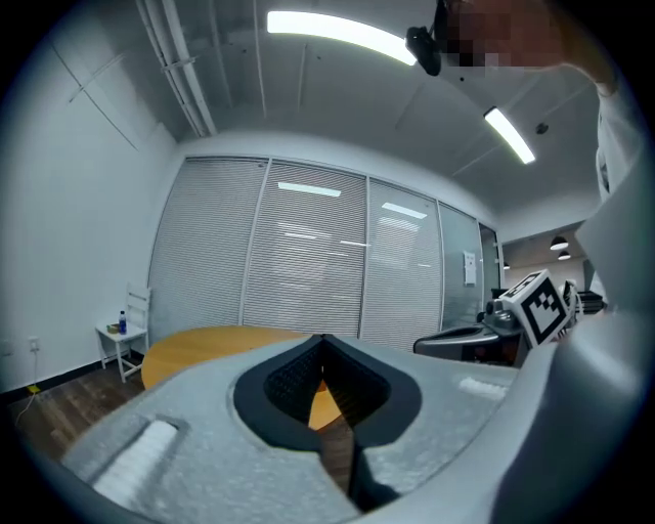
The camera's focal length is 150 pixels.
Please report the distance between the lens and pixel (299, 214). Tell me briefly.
It's about 1.45 meters away.
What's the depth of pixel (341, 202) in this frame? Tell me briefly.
Pixel (341, 202) sits about 1.56 meters away.
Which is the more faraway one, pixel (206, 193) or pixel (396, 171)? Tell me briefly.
That would be pixel (396, 171).
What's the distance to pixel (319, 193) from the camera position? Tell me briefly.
Roughly 1.52 meters.
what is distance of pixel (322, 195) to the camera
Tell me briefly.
I'd estimate 1.53 meters.
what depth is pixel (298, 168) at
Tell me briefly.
About 1.52 meters.
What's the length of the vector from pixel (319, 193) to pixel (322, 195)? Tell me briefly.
Estimated: 0.04 meters.
